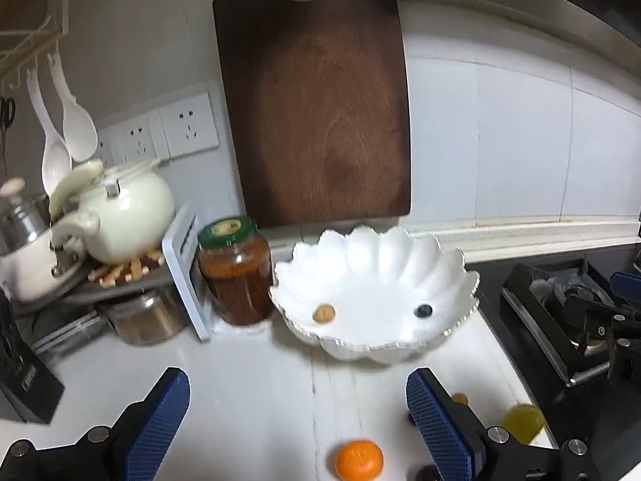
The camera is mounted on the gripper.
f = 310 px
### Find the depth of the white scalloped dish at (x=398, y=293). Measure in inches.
18.4

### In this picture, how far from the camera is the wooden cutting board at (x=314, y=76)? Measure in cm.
37.0

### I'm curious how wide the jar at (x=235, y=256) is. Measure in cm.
9.5

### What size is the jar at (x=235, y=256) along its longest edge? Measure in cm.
15.7

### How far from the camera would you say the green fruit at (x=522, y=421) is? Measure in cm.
22.0

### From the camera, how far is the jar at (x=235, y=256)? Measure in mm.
399

